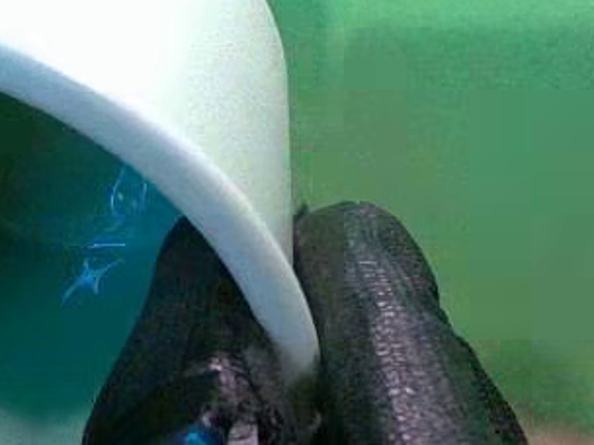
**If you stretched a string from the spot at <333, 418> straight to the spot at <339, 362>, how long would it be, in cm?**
0.5 centimetres

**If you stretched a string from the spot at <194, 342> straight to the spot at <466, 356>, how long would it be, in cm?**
2.2 centimetres

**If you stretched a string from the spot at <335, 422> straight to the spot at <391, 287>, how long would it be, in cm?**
1.3 centimetres

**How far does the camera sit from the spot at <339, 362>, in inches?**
2.6 inches

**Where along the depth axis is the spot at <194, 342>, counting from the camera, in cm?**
6.3 centimetres

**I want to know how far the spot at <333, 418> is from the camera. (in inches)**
2.5 inches

